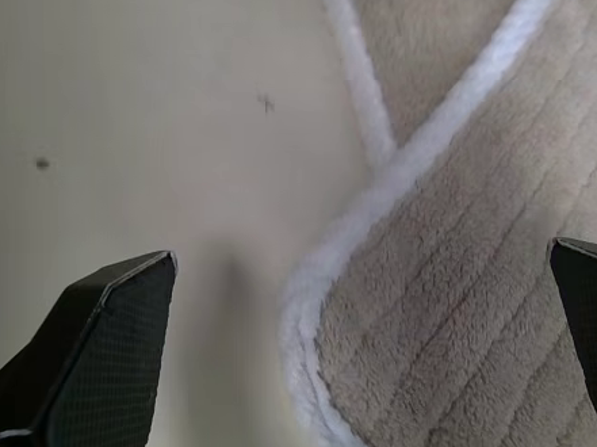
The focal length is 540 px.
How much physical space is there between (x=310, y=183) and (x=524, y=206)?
0.193 feet

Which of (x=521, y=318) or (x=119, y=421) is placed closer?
(x=119, y=421)

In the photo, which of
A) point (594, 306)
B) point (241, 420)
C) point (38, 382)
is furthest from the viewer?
point (241, 420)

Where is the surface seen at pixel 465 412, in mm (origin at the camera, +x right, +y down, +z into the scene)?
(39, 44, 122)

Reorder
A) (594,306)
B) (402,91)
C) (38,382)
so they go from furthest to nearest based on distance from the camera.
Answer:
(402,91) → (594,306) → (38,382)

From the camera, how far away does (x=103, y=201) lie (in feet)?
0.44

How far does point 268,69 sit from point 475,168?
6.5 centimetres

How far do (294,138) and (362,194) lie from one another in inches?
0.96

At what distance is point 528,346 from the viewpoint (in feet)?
0.42

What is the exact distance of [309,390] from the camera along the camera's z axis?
4.79 inches

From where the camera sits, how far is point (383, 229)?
13.7 cm

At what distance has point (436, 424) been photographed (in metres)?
0.12

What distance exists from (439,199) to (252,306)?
0.188 feet

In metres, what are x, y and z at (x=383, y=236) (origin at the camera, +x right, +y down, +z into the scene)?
(0.022, 0.003, 0.137)

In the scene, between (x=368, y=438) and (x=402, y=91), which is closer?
(x=368, y=438)

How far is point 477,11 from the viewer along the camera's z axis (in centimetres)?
17.2

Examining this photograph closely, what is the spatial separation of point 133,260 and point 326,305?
0.05 metres

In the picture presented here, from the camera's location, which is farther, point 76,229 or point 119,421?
point 76,229

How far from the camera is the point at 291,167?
0.471 feet

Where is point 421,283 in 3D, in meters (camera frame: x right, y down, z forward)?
(0.031, 0.015, 0.132)

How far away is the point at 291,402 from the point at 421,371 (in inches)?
1.23

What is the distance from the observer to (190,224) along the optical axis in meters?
0.13

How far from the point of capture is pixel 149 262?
3.54 inches
